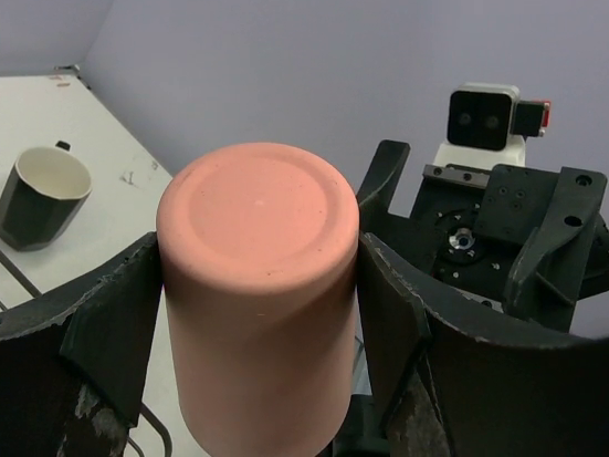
Claim one: the black mug at (38, 208) sits left of the pink tumbler at (259, 218). Claim two: the black mug at (38, 208) sits right of the pink tumbler at (259, 218). Which claim is true, the second claim or the first claim?
A) the second claim
B) the first claim
B
If a vertical crop line were drawn between the pink tumbler at (259, 218) and the black mug at (38, 208), which side, right or left, should you keep to retain the pink tumbler at (259, 218)?
A) right
B) left
A
